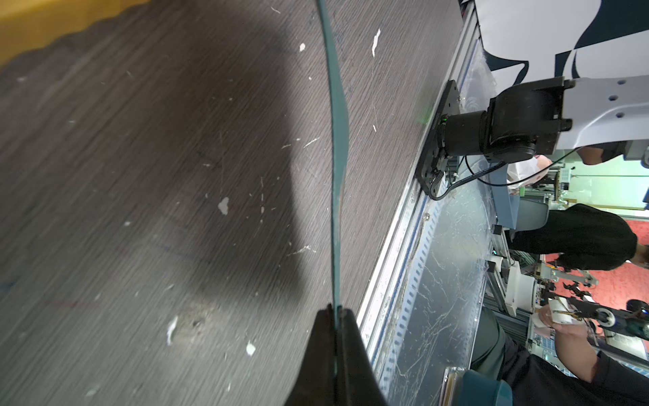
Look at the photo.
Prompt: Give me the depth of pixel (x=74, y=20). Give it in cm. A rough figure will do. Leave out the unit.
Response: 10

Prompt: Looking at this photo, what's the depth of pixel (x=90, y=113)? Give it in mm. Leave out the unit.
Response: 109

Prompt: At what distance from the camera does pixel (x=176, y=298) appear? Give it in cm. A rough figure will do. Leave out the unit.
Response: 14

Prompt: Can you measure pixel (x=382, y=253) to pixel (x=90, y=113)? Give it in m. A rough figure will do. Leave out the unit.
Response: 0.28

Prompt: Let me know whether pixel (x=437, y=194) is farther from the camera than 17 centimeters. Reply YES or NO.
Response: YES

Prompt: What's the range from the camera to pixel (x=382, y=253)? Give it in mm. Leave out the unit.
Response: 290

